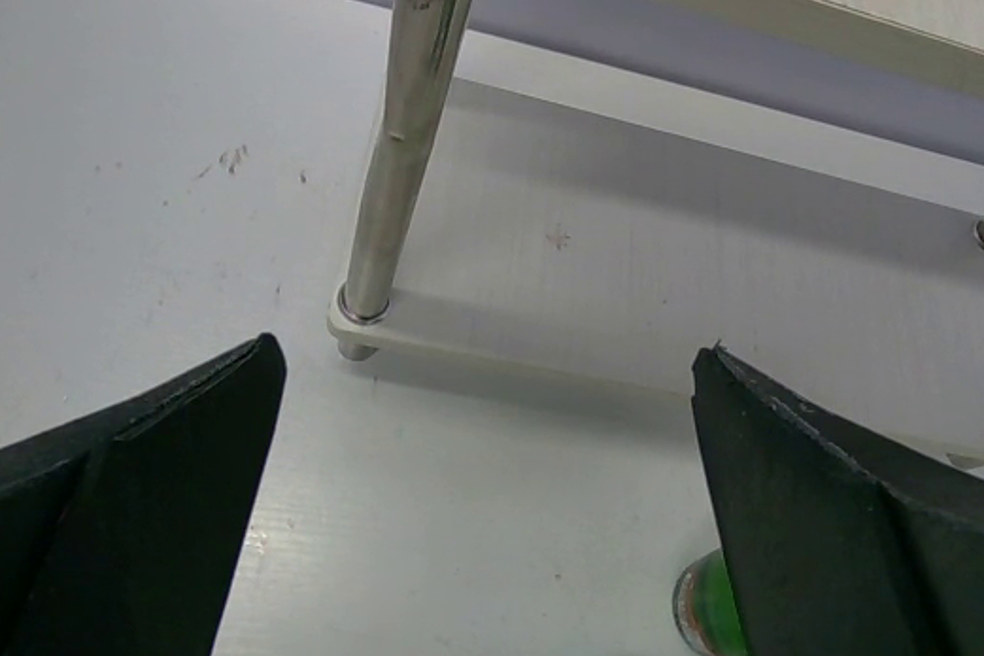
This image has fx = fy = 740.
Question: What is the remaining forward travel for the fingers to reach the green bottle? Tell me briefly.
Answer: Roughly 42 millimetres ahead of the tips.

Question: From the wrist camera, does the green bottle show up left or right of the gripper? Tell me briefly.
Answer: Right, judging by the image.

